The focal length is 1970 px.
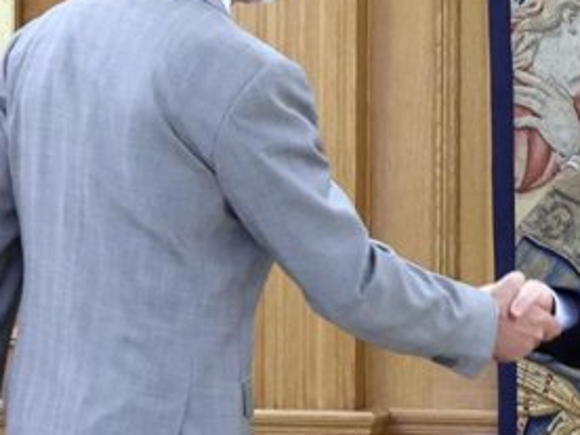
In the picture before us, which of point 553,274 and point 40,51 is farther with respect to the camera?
point 553,274

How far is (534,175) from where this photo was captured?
4480mm

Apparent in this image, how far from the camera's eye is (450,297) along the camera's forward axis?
10.4 feet

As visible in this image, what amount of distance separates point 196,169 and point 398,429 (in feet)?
6.16

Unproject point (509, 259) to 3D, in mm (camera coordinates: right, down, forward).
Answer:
(502, 96, 4488)

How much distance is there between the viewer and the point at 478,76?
15.1ft

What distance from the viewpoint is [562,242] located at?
4.47 m

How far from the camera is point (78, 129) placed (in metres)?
2.96

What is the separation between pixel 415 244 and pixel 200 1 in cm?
168

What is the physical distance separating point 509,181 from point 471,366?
1.35 meters

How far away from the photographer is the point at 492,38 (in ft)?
14.7

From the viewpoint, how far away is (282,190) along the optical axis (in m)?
2.91

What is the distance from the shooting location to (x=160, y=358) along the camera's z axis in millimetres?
2896

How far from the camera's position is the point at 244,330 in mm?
2984

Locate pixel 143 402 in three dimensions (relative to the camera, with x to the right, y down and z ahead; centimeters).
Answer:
(-21, 27, 289)

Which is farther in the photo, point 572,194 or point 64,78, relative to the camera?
point 572,194

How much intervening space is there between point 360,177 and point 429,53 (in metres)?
0.34

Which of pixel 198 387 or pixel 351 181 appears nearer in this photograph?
pixel 198 387

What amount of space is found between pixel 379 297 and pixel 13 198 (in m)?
0.59

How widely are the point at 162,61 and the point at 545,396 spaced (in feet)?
6.04

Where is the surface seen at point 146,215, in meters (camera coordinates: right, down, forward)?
(-0.21, 0.00, 2.90)
